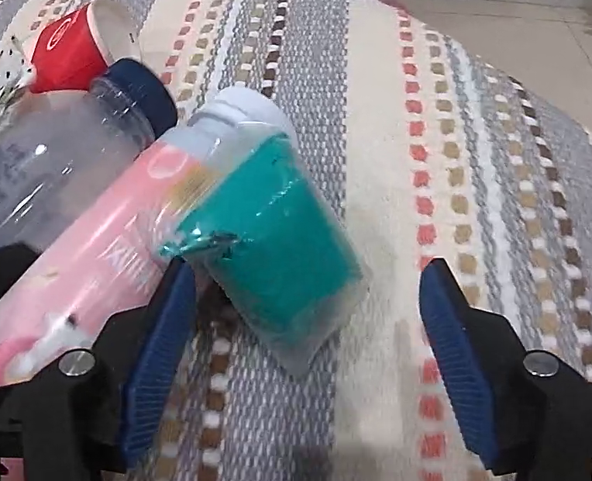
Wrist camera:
Which sits in front relative to the camera, the spot at pixel (476, 312) or the spot at pixel (474, 8)?
(A) the spot at pixel (476, 312)
(B) the spot at pixel (474, 8)
A
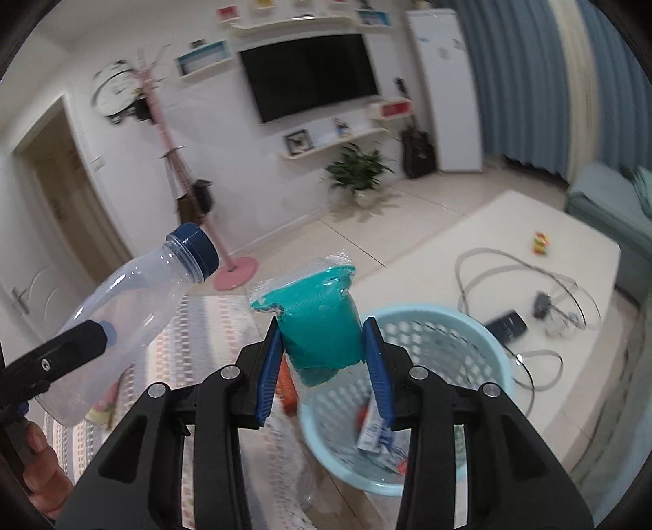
Which sits in front relative to the camera, the spot at pixel (272, 197) or the spot at pixel (403, 158)?
(A) the spot at pixel (403, 158)
(B) the spot at pixel (272, 197)
B
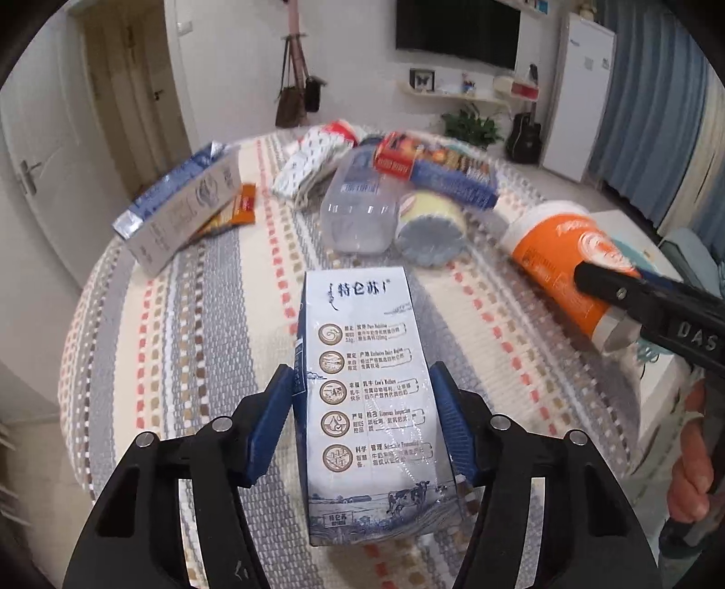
Which sits in front relative to the camera, the spot at pixel (274, 154) or the spot at pixel (344, 178)?
(A) the spot at pixel (274, 154)
(B) the spot at pixel (344, 178)
B
